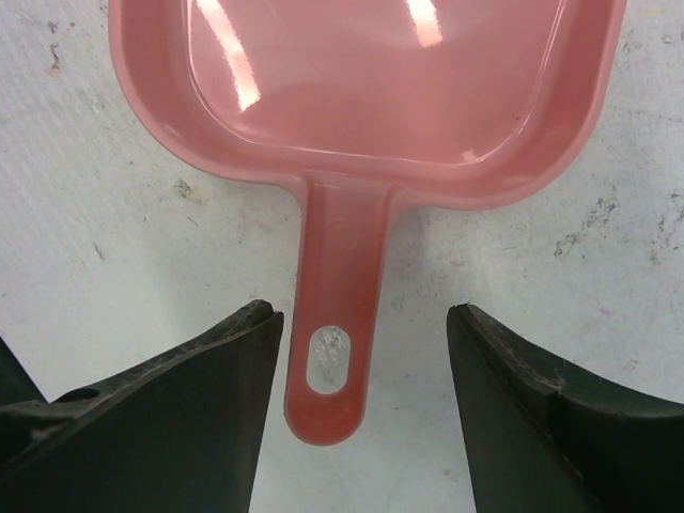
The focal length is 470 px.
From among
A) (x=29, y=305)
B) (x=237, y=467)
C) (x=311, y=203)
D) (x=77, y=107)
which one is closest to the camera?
(x=237, y=467)

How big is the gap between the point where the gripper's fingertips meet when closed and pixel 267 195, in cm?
5.6

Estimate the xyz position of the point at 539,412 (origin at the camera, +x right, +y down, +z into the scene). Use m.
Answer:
(0.031, 0.024, 0.070)

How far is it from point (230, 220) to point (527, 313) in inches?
4.79

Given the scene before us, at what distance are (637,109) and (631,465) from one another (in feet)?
0.481

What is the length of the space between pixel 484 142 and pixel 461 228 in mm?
32

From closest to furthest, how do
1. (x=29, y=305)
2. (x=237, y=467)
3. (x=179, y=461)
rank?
(x=179, y=461), (x=237, y=467), (x=29, y=305)

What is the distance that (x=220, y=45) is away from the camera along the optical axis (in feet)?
0.499

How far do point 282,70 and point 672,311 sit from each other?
0.178 metres

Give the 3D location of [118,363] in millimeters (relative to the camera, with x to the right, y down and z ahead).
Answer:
(-92, 44, 197)

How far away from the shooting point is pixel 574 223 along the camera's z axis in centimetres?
16.9

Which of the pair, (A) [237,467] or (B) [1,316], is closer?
(A) [237,467]

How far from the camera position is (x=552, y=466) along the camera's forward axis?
0.214 feet

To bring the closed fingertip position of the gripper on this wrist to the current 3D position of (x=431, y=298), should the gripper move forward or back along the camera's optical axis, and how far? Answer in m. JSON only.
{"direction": "forward", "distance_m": 0.032}

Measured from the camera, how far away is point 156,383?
3.24 inches

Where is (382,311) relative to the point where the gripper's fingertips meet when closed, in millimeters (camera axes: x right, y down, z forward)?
(10, 4, 35)

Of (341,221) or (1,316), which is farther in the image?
(1,316)

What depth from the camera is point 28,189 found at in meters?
0.173

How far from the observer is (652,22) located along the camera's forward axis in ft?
0.475

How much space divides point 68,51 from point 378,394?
170mm

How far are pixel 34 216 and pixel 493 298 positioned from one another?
0.176 metres

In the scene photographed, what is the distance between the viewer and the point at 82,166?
16.9cm

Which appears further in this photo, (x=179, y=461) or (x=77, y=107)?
(x=77, y=107)

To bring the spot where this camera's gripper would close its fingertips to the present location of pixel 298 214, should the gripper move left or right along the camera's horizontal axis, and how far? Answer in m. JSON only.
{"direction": "left", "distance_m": 0.022}

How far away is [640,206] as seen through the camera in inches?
6.53

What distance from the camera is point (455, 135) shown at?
15.8 cm

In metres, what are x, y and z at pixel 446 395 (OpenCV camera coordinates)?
(0.045, 0.060, 0.197)
